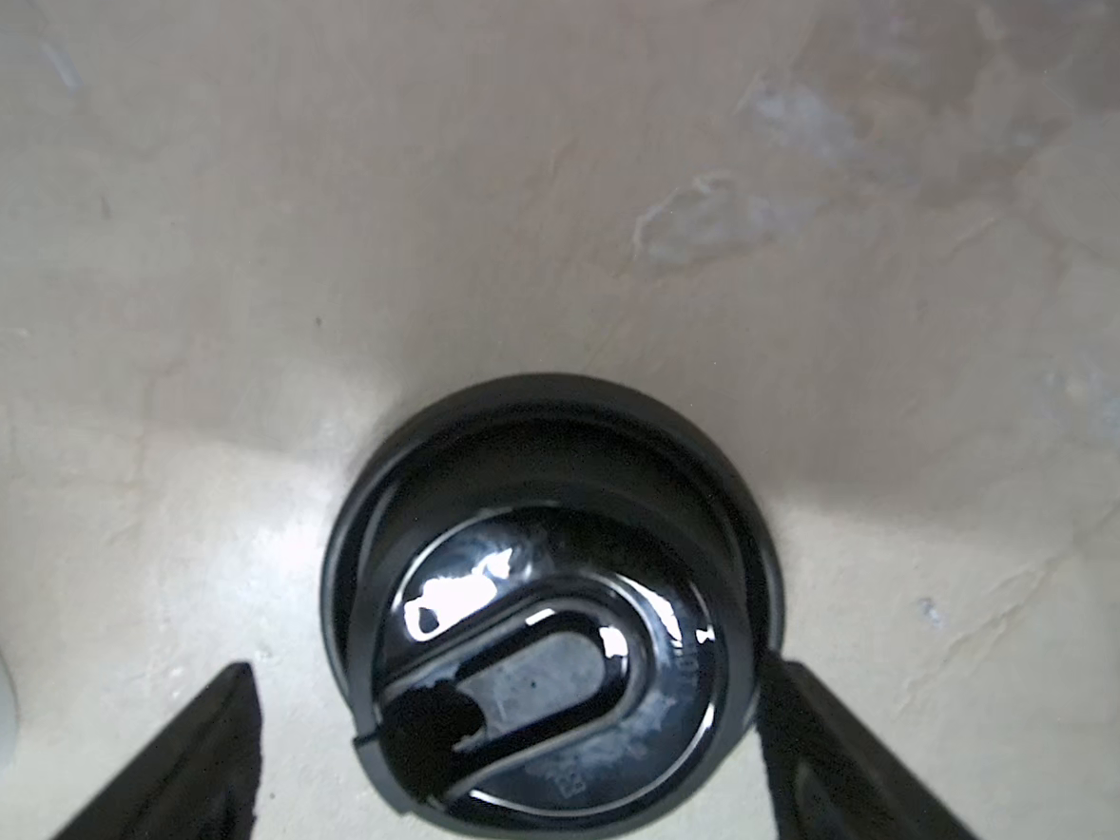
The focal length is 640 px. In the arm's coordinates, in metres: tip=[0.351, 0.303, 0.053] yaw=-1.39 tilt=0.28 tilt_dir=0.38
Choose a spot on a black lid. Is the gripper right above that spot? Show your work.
Black lid: pixel (553, 570)
Where the gripper would land: (524, 636)
Offset right in the image ≈ 0.005 m
Offset up in the image ≈ 0.011 m
Image right, in the arm's axes = (cos(yaw), sin(yaw)) = (cos(-1.39), sin(-1.39)) = (0.180, -0.984)
Image up, in the arm's axes = (-sin(yaw), cos(yaw)) = (0.984, 0.180)
Move = offset right × image right + offset up × image up = 0.005 × (0.180, -0.984) + 0.011 × (0.984, 0.180) = (0.012, -0.003) m
New position = tip + move = (0.351, 0.303) + (0.012, -0.003) = (0.363, 0.300) m
Distance to move = √(0.012² + (-0.003)²) = 0.012 m
Lined up (within 0.02 m)? 0.012 < 0.02, so yes
